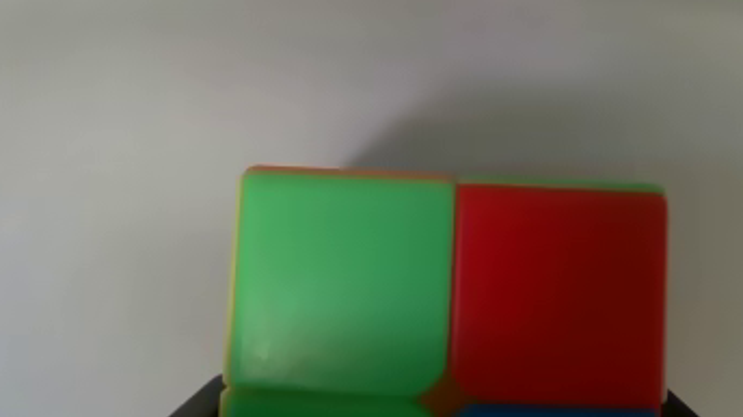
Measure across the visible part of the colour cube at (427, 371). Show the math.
Real size ≈ 4.9 cm
Edges: (228, 362), (661, 382)
Size in pixels = √((661 - 228)² + (382 - 362)²) = 433 px
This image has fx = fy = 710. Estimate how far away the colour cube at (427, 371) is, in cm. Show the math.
Depth = focal length · real size / size in pixels = 710 · 4.9 / 433 = 8.0 cm
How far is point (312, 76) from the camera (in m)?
0.150
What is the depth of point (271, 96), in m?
0.148
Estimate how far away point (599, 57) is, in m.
0.159
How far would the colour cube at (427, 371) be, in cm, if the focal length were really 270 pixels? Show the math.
Depth = focal length · real size / size in pixels = 270 · 4.9 / 433 = 3.1 cm
